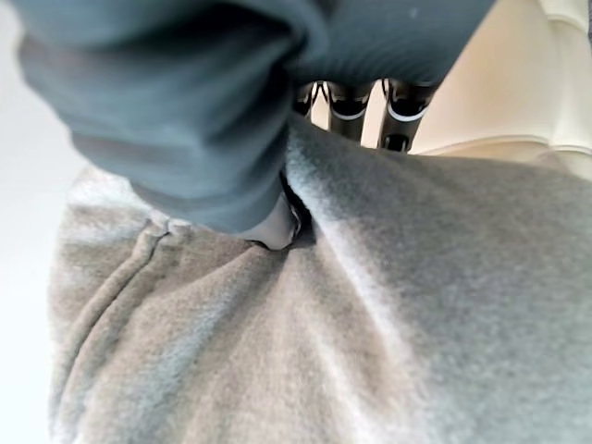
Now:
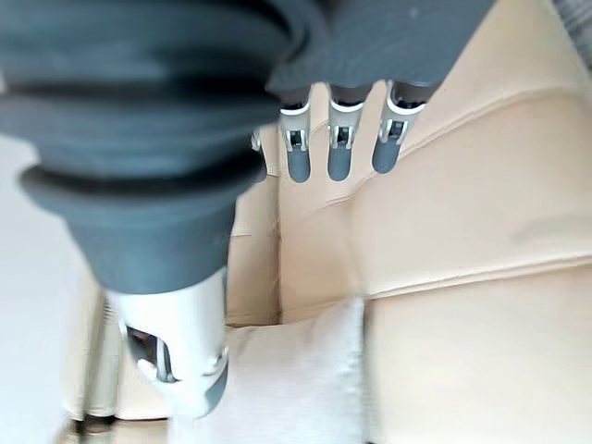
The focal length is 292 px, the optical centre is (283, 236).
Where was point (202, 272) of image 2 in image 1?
on the gripper
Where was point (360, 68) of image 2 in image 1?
on the gripper
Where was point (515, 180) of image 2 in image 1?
hidden
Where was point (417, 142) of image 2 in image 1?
hidden
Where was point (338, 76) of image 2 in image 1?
on the gripper
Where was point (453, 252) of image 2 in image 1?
hidden
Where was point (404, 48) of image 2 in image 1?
on the gripper
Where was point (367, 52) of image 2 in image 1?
on the gripper
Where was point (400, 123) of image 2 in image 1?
on the gripper
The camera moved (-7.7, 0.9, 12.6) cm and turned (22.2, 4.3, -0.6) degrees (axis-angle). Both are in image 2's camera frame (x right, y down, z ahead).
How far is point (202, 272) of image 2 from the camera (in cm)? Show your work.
Same point in image 1: it moves with the camera, so can't triangulate
Estimated depth ≈ 6.2 cm
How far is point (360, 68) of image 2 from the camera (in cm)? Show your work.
Same point in image 1: it moves with the camera, so can't triangulate
Estimated depth ≈ 7.3 cm
